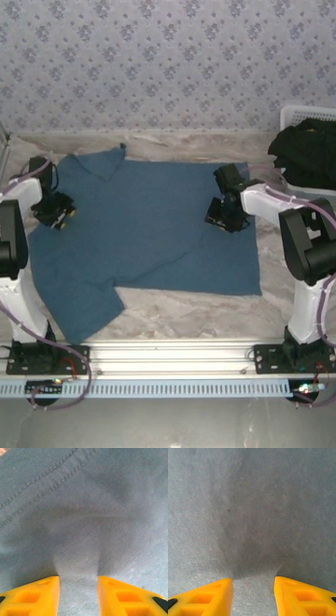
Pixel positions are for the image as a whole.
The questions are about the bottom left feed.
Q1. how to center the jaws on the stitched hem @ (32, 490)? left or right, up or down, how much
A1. 0.9 inches to the left and 2.4 inches up should do it.

